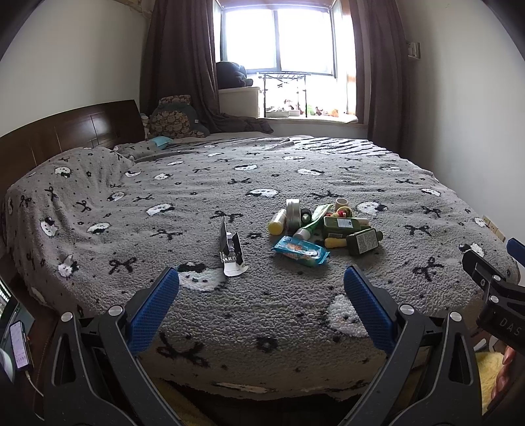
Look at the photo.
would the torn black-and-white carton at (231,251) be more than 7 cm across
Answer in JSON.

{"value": false}

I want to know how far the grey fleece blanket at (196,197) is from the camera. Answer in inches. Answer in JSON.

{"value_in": 23.6}

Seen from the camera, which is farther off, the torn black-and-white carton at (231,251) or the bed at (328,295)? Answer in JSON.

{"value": "torn black-and-white carton"}

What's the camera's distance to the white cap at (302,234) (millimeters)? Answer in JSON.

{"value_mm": 373}

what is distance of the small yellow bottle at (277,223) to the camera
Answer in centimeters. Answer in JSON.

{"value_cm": 40.9}

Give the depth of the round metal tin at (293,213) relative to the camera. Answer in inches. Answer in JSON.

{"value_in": 15.8}

